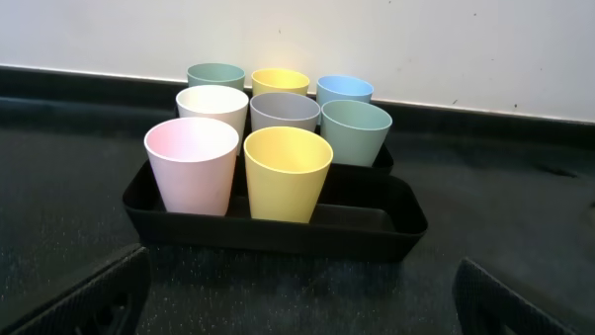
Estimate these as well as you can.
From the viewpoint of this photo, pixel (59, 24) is 0.433 m away.
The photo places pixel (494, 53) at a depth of 0.468 m.
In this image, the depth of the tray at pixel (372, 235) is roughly 0.266 m.
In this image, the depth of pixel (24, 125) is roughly 0.416 m.
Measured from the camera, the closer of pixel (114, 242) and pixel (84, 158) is pixel (114, 242).
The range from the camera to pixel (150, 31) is 0.442 m.
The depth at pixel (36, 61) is 0.459 m.
